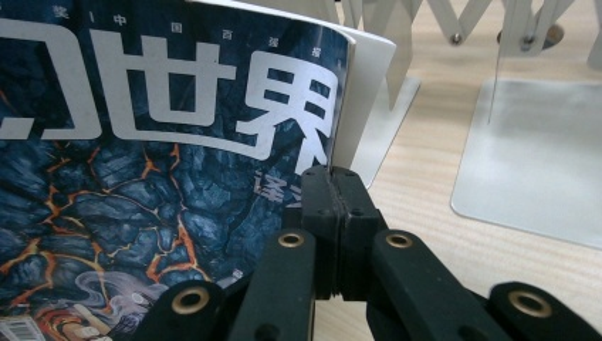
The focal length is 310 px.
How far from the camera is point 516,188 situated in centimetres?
20.5

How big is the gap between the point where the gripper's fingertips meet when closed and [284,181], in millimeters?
16

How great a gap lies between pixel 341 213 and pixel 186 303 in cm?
4.1

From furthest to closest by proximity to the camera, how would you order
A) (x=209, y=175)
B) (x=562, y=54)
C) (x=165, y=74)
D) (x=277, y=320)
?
1. (x=562, y=54)
2. (x=209, y=175)
3. (x=165, y=74)
4. (x=277, y=320)

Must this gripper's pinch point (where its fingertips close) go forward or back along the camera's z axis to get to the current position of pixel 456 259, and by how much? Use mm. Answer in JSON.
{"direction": "forward", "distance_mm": 79}

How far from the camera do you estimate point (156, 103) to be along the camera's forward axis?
0.101 meters

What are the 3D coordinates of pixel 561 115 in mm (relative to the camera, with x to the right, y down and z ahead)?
(192, -40, 225)

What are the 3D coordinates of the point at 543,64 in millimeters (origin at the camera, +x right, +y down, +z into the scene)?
(205, -89, 258)

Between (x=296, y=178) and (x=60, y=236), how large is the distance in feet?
0.322

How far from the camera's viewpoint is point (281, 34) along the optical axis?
0.094 metres

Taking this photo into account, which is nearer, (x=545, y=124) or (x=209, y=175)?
(x=209, y=175)

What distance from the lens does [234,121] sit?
10.9cm

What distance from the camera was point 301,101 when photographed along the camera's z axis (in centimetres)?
10.2

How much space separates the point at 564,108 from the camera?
0.747 ft

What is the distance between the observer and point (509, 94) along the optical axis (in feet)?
0.823

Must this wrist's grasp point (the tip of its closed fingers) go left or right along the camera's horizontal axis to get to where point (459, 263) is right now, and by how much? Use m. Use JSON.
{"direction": "right", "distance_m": 0.089}

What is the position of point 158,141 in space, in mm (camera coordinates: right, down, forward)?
(-51, -10, 111)

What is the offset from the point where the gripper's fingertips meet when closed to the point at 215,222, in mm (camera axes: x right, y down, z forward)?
(-46, 16, 21)

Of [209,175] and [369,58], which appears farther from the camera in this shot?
[209,175]

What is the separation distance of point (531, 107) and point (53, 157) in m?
0.298

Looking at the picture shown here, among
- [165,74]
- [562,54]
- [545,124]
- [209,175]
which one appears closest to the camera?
[165,74]

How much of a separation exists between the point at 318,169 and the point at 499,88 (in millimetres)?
231

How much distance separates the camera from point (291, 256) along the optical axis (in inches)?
2.41

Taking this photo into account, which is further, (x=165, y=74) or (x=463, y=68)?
(x=463, y=68)

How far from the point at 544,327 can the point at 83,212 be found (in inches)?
5.62

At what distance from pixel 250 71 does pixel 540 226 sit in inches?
7.70

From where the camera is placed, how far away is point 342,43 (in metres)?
0.093
